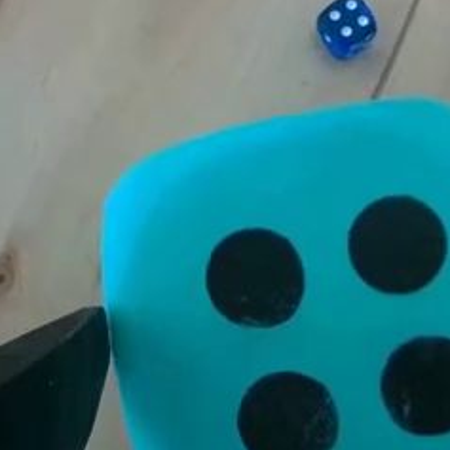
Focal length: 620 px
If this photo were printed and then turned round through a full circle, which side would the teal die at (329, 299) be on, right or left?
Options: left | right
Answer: right
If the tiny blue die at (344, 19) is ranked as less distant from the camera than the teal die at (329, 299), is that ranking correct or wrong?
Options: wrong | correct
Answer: wrong
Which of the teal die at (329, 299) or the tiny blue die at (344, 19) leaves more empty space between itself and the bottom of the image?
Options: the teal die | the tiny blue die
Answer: the tiny blue die
